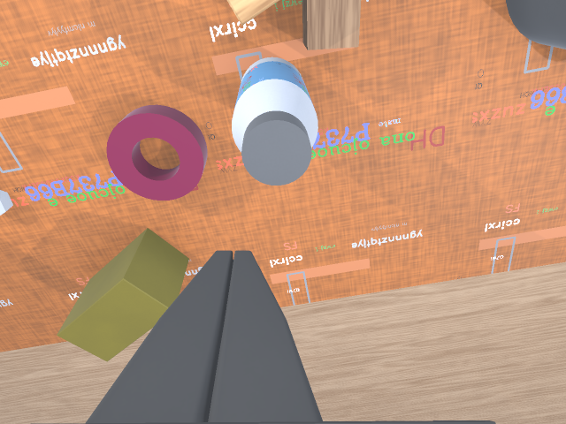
Less than 0.7 meters from the camera: is that where the spot at x=445, y=191 is? Answer yes or no.
Yes

In this picture, how far from the camera is the block at x=331, y=24?
About 0.202 meters

Determine whether the bottle at x=274, y=122 is located at a distance greater than 0.4 meters from the camera. Answer yes or no.
No

